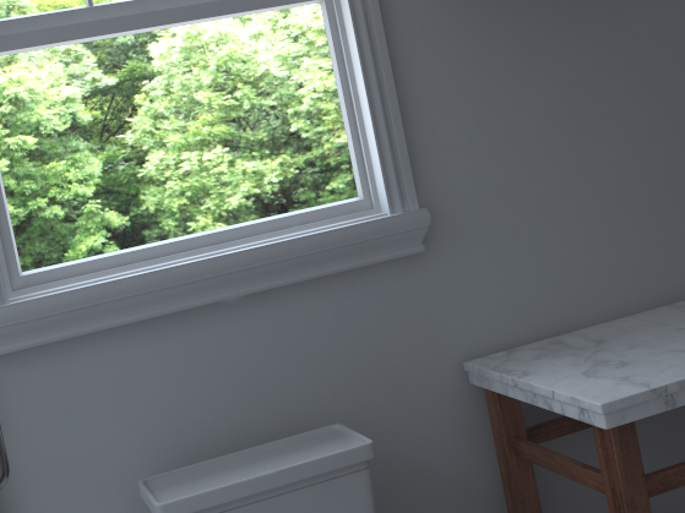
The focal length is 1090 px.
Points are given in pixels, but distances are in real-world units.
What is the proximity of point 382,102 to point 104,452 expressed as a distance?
0.96 metres

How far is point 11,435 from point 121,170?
12437 millimetres

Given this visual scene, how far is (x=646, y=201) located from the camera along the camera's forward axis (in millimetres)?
2695

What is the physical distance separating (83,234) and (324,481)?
12499 millimetres

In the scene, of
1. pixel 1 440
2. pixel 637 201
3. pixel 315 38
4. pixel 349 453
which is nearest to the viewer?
pixel 1 440

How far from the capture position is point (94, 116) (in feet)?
47.0

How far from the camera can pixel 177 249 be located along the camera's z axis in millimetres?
2327

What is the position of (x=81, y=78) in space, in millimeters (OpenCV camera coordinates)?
(-3519, -2392, 14343)

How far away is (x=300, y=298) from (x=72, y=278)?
496 millimetres

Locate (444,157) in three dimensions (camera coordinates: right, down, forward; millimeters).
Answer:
(232, -228, 2499)

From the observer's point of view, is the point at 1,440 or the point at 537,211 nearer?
the point at 1,440

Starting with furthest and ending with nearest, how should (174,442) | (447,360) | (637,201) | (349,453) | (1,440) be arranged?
(637,201) → (447,360) → (174,442) → (349,453) → (1,440)

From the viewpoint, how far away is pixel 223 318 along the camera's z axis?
2332 millimetres

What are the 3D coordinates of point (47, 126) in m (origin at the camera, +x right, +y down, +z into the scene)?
(-3.93, -1.72, 14.18)

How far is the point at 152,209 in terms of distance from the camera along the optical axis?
1434 cm

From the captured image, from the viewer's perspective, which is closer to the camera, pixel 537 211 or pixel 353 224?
pixel 353 224

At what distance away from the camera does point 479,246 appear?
2541mm

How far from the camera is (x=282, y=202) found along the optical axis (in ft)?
47.8

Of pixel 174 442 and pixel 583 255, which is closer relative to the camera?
pixel 174 442

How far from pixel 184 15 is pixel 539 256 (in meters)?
1.00

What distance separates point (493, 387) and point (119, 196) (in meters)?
12.4

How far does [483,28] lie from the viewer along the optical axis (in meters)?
2.52

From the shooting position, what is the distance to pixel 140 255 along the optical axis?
7.55 ft
